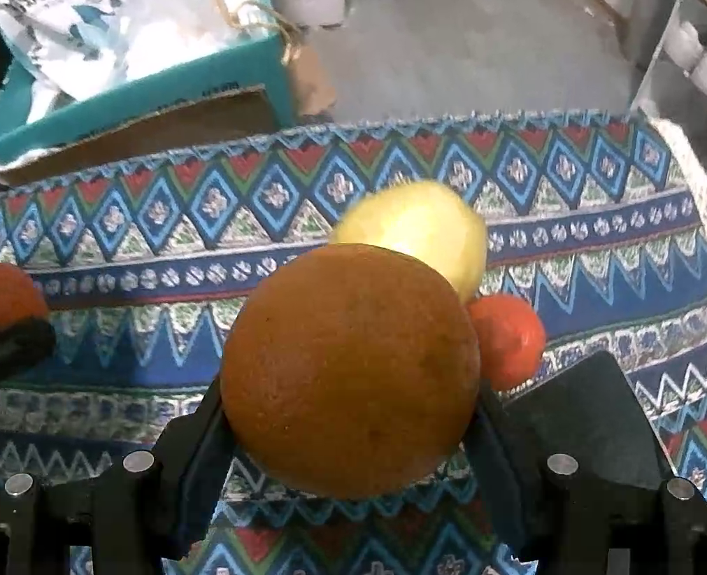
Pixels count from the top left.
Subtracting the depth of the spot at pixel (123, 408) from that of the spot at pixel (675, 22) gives 15.0 inches.
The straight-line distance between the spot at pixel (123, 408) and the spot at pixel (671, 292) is 12.8 inches.
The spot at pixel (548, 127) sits 9.9 inches from the camera.
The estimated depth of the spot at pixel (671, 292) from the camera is 8.3 inches.
